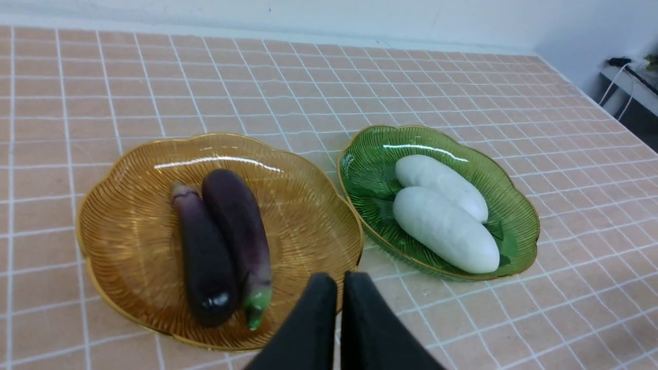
Roughly how far is pixel x=324, y=265 from pixel x=181, y=170 in the actual scene? Roughly 0.174 m.
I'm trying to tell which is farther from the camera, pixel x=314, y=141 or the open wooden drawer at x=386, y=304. Not visible.
Which is nearer in depth, the amber plate at x=128, y=215 or pixel x=370, y=250? The amber plate at x=128, y=215.
depth from camera for the eggplants at x=220, y=241 Roughly 0.408 m.
